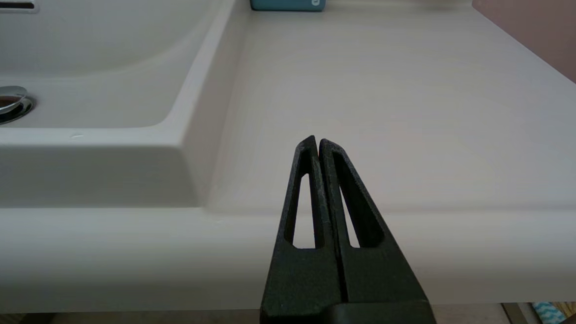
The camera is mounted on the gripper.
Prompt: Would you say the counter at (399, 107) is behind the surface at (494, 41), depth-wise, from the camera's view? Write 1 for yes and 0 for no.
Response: 0

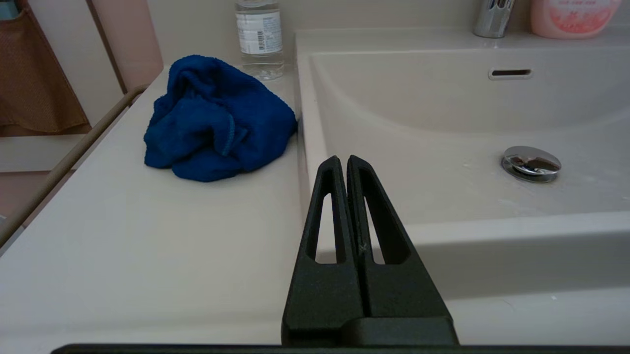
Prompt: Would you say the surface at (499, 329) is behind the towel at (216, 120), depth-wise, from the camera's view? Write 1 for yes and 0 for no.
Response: 0

